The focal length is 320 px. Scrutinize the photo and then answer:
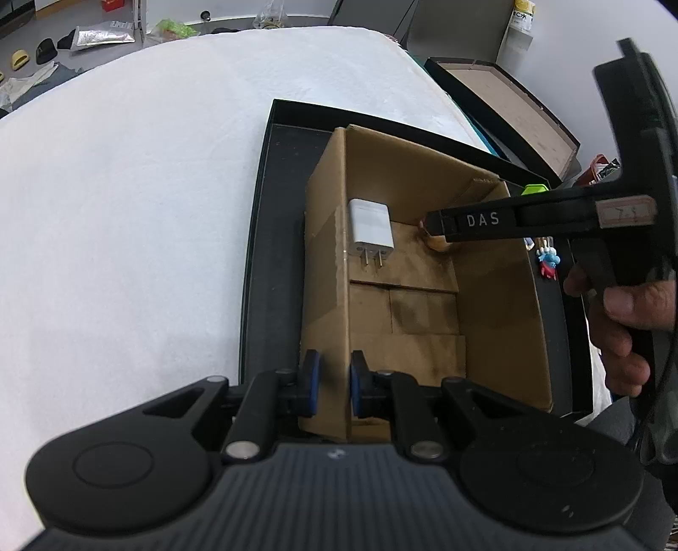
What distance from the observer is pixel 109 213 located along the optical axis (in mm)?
226

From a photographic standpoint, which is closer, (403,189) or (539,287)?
(403,189)

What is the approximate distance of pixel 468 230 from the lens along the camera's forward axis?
17.9 cm

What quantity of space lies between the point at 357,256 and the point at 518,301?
0.456 feet

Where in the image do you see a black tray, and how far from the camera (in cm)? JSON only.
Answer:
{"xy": [271, 254], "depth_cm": 26.1}

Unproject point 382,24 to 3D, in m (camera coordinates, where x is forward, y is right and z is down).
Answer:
(0.993, 0.199, -1.098)

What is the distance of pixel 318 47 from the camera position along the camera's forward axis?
0.396 metres

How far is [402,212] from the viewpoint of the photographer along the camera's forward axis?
0.940ft

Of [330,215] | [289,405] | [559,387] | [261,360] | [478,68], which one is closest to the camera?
[289,405]

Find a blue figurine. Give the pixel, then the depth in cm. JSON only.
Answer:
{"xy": [549, 261], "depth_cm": 35.1}

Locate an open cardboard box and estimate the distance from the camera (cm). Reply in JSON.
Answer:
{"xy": [326, 263], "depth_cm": 18.3}

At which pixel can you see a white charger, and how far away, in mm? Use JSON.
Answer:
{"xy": [371, 231], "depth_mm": 260}

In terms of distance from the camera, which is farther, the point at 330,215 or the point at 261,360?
the point at 261,360

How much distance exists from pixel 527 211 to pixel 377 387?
0.127 meters

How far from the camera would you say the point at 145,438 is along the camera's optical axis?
57 mm

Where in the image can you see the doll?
[437, 243]

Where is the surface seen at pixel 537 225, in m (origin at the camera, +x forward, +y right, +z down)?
(0.146, 0.111, -0.032)

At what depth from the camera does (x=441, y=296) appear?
286 mm

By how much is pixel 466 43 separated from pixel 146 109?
31.21 inches

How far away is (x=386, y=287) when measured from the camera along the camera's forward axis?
0.272 m

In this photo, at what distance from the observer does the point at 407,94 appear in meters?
0.407

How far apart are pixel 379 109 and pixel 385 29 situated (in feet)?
3.435
